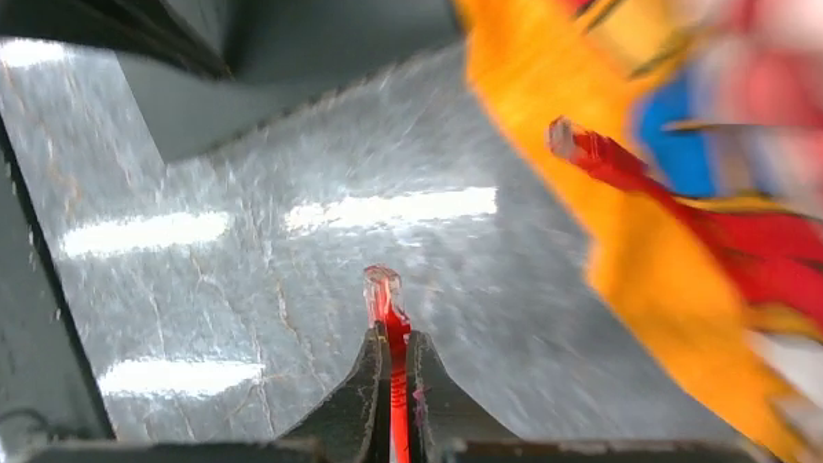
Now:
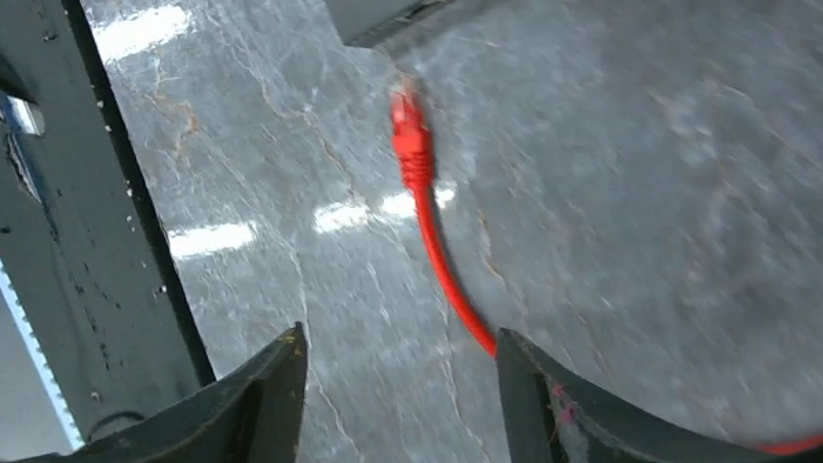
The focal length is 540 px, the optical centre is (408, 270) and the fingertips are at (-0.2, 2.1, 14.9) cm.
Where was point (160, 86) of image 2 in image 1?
[52, 161]
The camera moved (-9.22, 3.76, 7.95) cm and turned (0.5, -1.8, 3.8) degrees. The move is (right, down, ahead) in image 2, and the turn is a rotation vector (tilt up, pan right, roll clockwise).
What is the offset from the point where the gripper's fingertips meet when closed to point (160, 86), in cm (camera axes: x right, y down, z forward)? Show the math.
In image 1: (52, 161)
Lens distortion: small
Corrected for the turn = (52, 161) rotated by (-0.5, 1.8, -3.8) degrees = (70, 191)
Parallax in y = 191 - 86 = 105 px
Pixels from centre = 191 - 270 = -79 px
Depth = (focal length * move down - pixels from centre * move ahead) / parallax = (540 * 3.76 - (-79) * 7.95) / 105 = (2030.4 - (-628.05)) / 105 = 2658.45 / 105 = 25.3 cm
Right of the camera ≈ -11.8 cm
Down from the camera ≈ -8.7 cm
Offset = (right, down, depth) - fingertips = (-11.8, -8.7, 25.3) - (-0.2, 2.1, 14.9) = (-11.6, -10.8, 10.4) cm
Between the fingers? no
